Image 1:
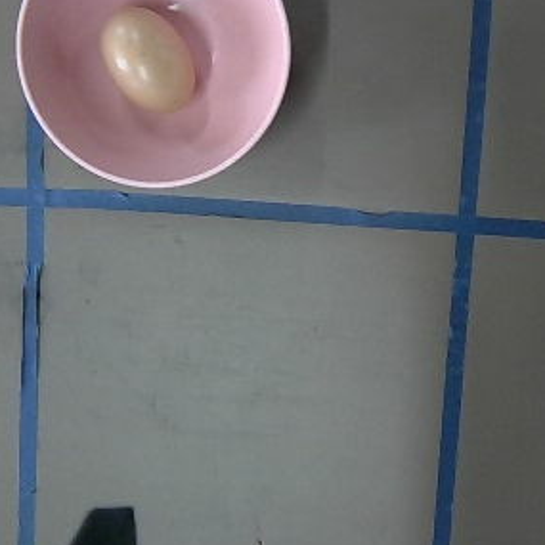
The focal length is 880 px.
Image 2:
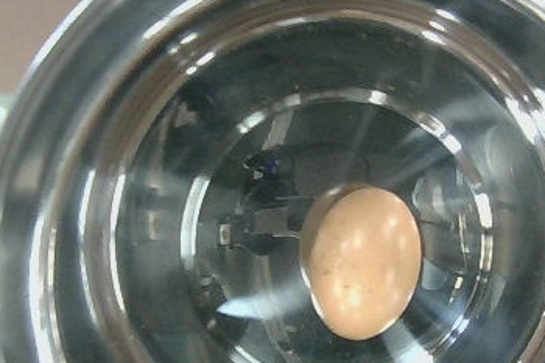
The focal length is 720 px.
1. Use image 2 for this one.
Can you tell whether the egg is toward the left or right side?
right
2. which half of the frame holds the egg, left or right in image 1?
left
